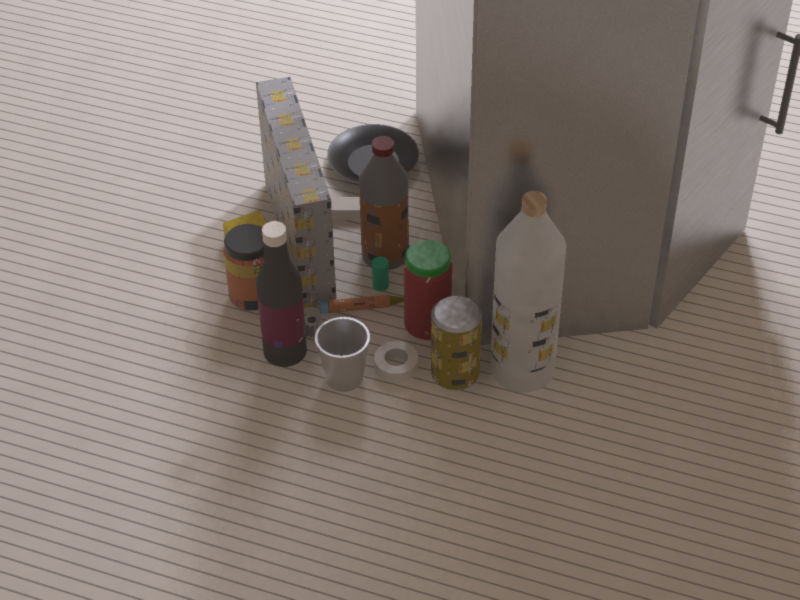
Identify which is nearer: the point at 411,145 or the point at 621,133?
the point at 621,133

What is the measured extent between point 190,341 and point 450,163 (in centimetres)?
43.6

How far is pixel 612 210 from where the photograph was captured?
78.94 inches

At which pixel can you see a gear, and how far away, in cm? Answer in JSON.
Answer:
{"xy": [312, 324], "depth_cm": 215.9}

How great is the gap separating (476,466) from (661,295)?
35.7 cm

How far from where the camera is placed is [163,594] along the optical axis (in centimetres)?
188.5

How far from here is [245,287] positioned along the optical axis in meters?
2.168

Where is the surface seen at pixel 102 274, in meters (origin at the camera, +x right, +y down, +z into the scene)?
(-0.430, -0.037, 2.262)

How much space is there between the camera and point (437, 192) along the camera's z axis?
230.4cm

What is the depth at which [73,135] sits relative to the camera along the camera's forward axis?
97.52 inches

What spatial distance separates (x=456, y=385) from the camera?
2.092 m

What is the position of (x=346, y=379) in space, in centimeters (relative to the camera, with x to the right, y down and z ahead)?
(-7.1, 10.6, 208.0)

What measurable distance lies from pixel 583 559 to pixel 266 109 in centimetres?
77.3

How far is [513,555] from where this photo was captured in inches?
75.58

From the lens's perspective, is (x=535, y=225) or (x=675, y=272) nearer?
(x=535, y=225)

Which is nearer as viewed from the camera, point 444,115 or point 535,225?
point 535,225

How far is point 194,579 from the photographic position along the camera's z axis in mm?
1900

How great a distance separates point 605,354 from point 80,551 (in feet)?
2.452
